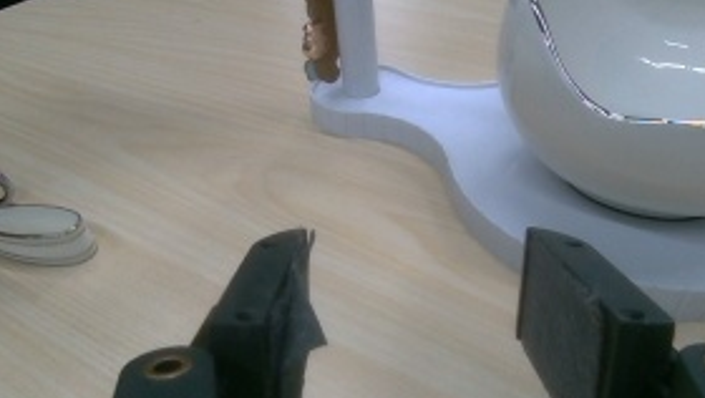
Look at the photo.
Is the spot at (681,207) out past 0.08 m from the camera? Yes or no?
Yes.
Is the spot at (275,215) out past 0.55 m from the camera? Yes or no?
No.
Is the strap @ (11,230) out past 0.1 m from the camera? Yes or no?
Yes.
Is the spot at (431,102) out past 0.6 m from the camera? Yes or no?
No.
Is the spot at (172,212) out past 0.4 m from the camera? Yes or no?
No.
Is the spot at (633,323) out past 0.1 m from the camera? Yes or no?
No.
